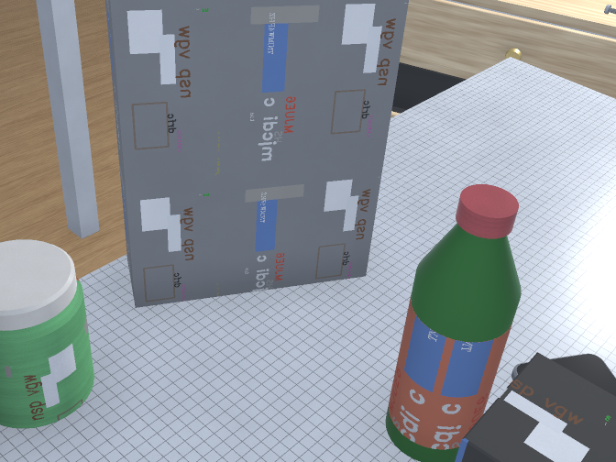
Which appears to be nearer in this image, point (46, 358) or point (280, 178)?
point (46, 358)

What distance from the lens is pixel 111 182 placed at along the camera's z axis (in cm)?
197.2

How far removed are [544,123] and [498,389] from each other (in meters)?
0.408

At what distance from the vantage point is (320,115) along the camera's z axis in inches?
20.16

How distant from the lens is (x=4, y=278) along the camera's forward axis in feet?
1.443

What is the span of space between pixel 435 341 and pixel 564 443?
13.3 centimetres

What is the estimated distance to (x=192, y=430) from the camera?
486 mm

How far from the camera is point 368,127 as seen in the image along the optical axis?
0.529 metres

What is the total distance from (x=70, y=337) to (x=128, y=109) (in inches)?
5.49

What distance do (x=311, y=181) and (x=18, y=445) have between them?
0.250 metres

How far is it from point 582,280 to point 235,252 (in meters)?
0.288

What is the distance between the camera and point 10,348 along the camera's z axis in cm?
43.1

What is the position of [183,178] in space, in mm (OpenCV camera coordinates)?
(-82, -35, 512)

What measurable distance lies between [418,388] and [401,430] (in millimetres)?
43

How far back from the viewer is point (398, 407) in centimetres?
47.1

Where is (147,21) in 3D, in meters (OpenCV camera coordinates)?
(-0.091, -0.119, 0.442)

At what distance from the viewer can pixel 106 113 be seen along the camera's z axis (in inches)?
88.46

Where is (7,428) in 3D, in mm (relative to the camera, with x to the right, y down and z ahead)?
(-183, 120, 478)

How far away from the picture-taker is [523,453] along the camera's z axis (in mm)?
287
